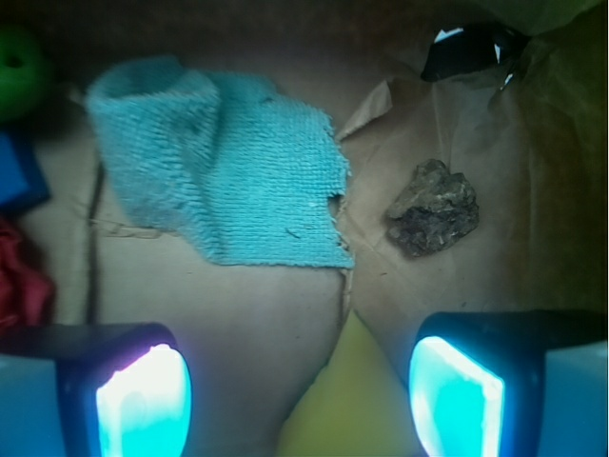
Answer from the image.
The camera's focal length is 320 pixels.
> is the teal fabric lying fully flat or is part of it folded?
Part of it is folded over at the left end, and the rest lies flat.
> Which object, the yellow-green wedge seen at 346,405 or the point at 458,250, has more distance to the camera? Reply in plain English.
My answer is the point at 458,250.
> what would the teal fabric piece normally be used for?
It looks like a towelling cloth, normally used for wiping or drying things.
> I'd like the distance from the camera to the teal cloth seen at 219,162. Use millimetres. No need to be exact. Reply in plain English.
131 mm.
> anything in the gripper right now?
No, the fingers are apart with nothing held between them.
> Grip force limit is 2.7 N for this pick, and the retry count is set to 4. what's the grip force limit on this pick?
2.7 N
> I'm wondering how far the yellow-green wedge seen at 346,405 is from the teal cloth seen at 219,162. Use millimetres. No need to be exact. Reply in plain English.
Straight line: 103 mm.
